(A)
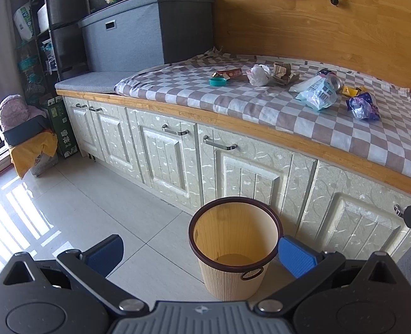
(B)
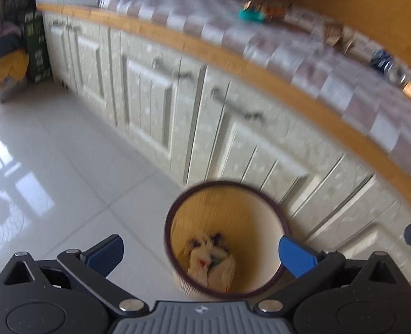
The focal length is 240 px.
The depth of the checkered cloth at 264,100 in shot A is 20.9 inches.
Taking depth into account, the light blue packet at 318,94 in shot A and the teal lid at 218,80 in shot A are 12.0 inches apart.
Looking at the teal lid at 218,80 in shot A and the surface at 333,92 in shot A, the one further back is the teal lid at 218,80 in shot A.
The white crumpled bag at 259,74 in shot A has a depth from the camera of 22.8 inches.
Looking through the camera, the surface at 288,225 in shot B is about 17.5 inches away.
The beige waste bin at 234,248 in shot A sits 30.7 inches from the camera.
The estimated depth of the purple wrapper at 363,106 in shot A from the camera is 16.8 inches.
